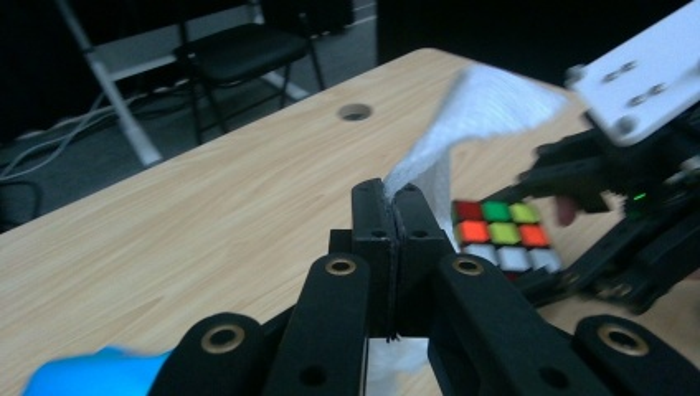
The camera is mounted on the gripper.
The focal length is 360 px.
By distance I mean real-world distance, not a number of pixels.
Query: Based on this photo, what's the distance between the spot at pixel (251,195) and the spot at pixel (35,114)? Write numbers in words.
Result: One thousand nine hundred twenty-eight millimetres.
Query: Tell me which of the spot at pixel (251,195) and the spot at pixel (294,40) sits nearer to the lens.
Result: The spot at pixel (251,195).
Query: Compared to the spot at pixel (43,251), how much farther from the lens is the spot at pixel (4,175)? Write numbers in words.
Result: One thousand one hundred sixty-six millimetres.
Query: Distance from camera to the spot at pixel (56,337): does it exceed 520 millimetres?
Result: No.
